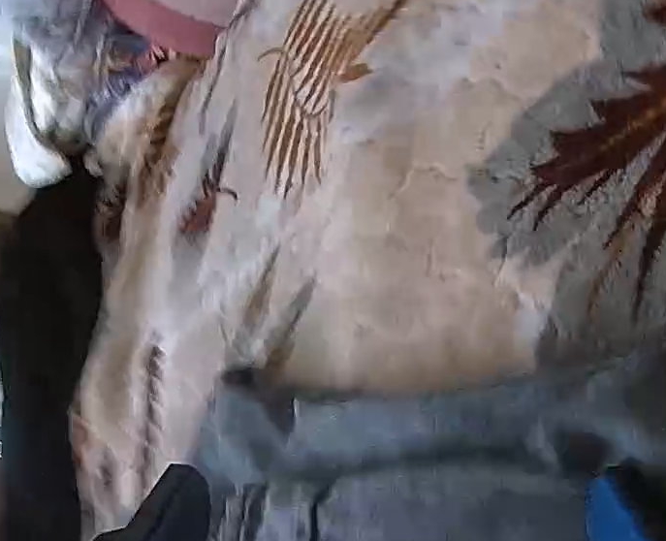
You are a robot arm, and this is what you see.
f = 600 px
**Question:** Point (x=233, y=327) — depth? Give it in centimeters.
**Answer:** 34.2 centimeters

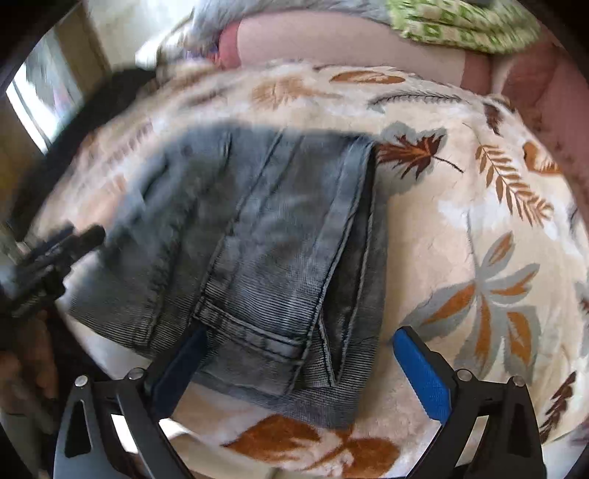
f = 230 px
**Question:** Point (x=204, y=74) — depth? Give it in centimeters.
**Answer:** 44.9 centimeters

